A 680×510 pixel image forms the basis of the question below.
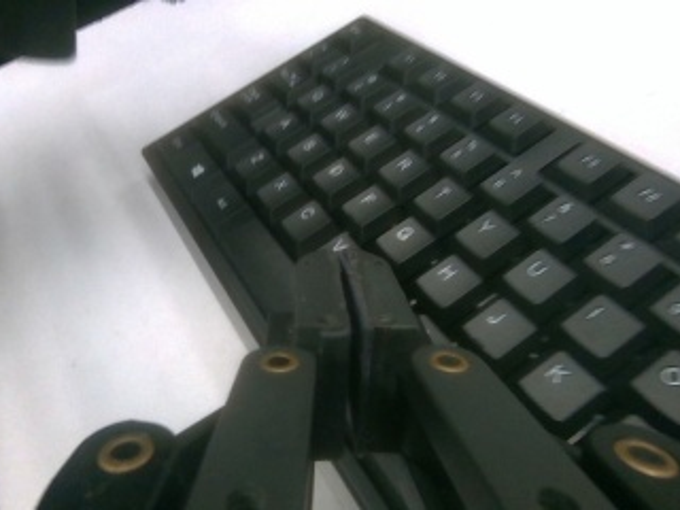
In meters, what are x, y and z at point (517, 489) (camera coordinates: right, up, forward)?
(0.018, -0.024, 0.048)

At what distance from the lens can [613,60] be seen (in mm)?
210

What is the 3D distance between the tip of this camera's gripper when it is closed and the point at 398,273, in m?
0.033

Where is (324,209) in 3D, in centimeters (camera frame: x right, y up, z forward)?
(-0.6, 1.6, 16.4)

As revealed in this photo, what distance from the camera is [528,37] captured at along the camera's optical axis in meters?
0.229

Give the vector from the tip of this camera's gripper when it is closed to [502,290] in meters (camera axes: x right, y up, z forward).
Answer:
(0.047, -0.003, 0.020)

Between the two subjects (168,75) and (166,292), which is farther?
(168,75)

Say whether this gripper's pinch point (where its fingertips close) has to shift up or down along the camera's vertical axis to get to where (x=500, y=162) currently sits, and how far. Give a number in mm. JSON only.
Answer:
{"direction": "up", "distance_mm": 37}

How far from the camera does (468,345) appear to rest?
0.125 meters

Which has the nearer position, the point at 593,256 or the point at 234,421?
the point at 234,421

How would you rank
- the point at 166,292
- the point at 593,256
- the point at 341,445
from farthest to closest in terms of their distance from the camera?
the point at 166,292
the point at 593,256
the point at 341,445

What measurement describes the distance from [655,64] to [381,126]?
12.1 centimetres

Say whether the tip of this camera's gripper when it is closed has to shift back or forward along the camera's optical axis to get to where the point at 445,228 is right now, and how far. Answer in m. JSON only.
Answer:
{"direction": "forward", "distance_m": 0.034}

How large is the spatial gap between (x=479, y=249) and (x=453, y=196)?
0.85 inches

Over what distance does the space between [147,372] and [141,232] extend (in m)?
0.066

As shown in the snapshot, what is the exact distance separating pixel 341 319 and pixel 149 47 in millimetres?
280

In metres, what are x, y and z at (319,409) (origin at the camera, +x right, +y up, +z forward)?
(-0.003, -0.025, 0.076)

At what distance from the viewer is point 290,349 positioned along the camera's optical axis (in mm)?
72

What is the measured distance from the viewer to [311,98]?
193 millimetres

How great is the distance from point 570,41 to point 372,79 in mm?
100

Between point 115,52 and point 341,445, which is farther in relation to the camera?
point 115,52

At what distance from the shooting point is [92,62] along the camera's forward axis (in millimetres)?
287

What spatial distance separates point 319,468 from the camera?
127 mm

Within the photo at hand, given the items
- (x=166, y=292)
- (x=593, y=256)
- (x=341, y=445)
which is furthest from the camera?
(x=166, y=292)

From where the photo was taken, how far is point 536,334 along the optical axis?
0.400 feet

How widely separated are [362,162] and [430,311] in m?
0.063

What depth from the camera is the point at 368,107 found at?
0.188 metres
